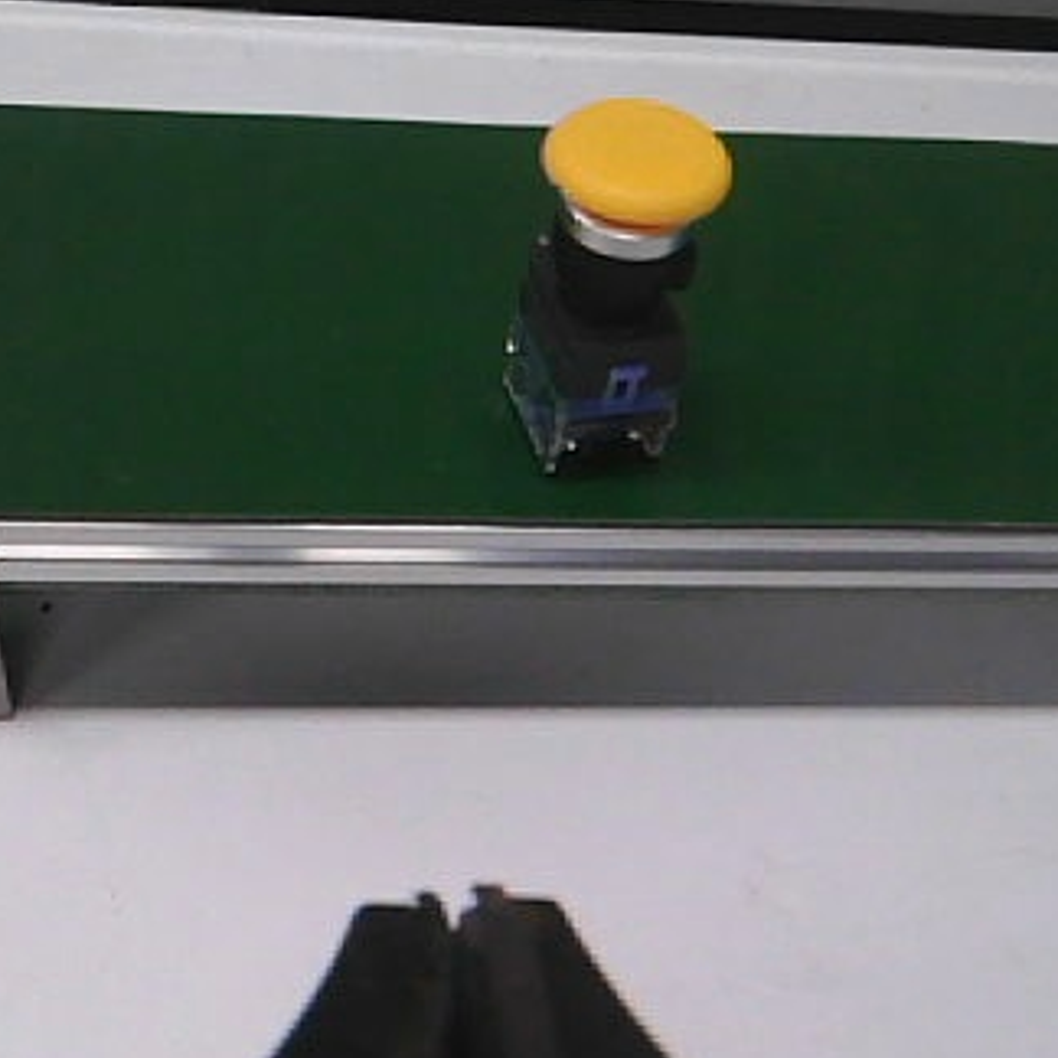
Could you tell me the width of the yellow button at (x=641, y=164)?
Answer:
38 mm
